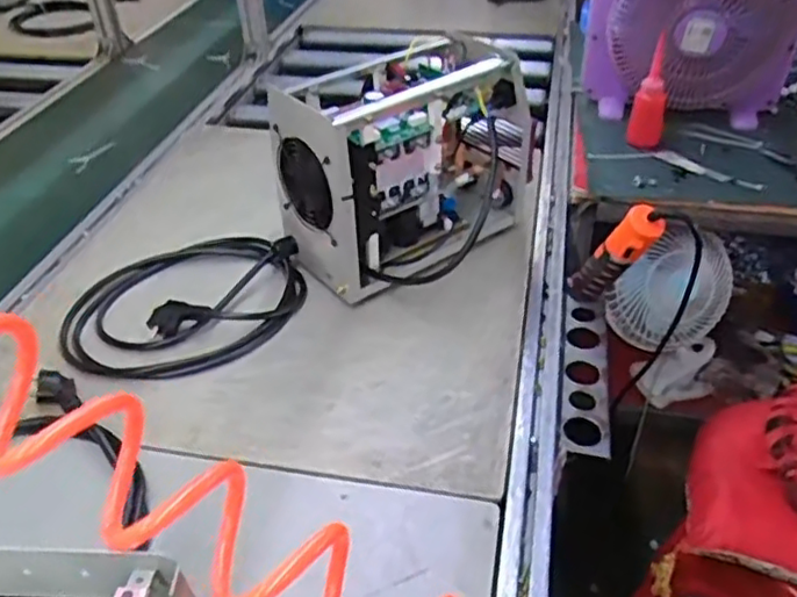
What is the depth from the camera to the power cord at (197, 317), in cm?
89.3
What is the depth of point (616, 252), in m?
0.842
